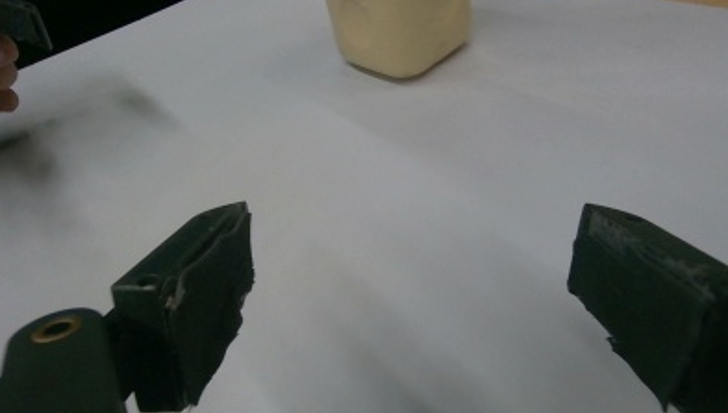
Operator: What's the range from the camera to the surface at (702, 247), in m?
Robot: about 0.159 m
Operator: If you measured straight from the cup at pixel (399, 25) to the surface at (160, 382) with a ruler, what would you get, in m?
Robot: about 0.234 m
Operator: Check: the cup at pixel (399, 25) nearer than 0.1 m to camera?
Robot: no
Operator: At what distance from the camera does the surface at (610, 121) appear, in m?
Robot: about 0.218 m
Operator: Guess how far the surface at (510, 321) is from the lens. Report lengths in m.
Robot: about 0.154 m
